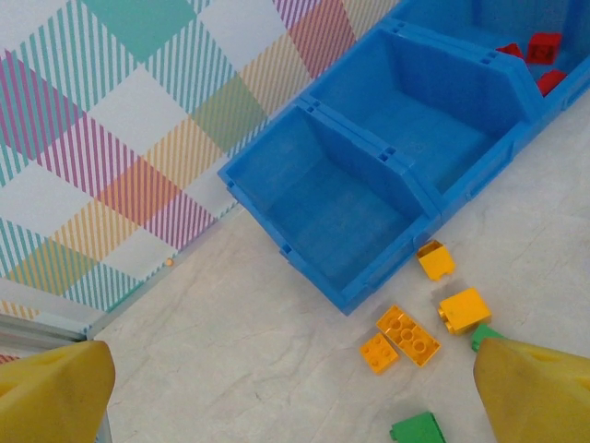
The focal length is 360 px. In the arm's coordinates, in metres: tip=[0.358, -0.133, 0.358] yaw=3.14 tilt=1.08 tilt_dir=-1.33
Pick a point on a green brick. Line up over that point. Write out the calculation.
Green brick: at (420, 428)
Spot straight below the gripper: (432, 426)
Offset right in the picture ≈ -0.011 m
Offset up in the picture ≈ -0.001 m
Picture right, in the arm's axes = (cos(yaw), sin(yaw)) = (cos(3.14), sin(3.14)) = (-1.000, 0.002)
Picture up, in the arm's axes = (-sin(yaw), cos(yaw)) = (-0.002, -1.000)
Move = offset right * picture right + offset up * picture up = -0.011 * (-1.000, 0.002) + (-0.001) * (-0.002, -1.000) = (0.011, 0.001) m
Target = tip + move = (0.358, -0.133) + (0.011, 0.001) = (0.369, -0.132) m
Length of the move = sqrt(0.011^2 + 0.001^2) = 0.011 m
Lined up before the move (within 0.02 m)? 0.011 < 0.02, so yes
